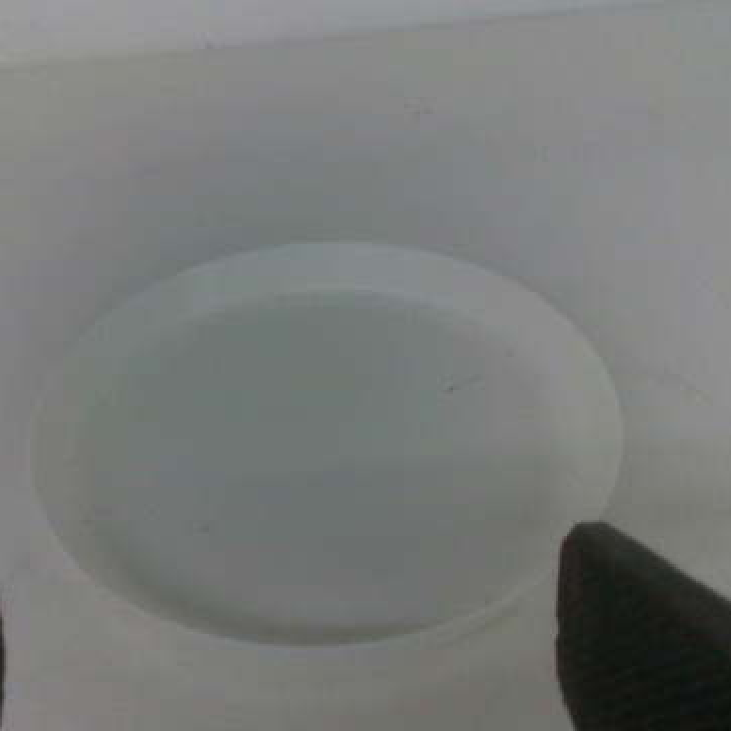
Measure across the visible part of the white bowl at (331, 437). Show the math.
Actual span: about 18.4 cm
Edges: (35, 444), (620, 444)
Span in pixels = 620 - 35 = 585 px
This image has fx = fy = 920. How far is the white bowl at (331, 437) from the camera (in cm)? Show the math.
Depth = focal length * actual span / span in pixels = 920 * 18.4 / 585 = 28.9 cm
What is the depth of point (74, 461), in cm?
30.5
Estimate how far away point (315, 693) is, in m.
0.235
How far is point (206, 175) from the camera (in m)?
0.471
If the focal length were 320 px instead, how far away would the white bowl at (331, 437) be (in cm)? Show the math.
Depth = focal length * actual span / span in pixels = 320 * 18.4 / 585 = 10.1 cm
